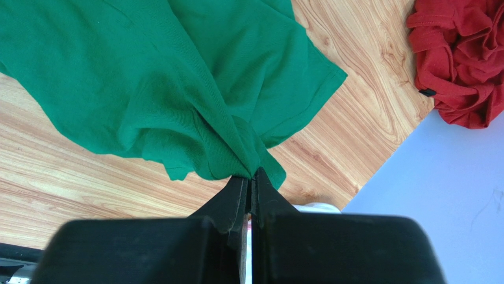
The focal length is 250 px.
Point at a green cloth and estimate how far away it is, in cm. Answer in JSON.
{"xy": [245, 74], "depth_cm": 25.2}
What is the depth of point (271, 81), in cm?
26.3
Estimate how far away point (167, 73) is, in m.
0.213
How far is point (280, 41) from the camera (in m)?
0.254
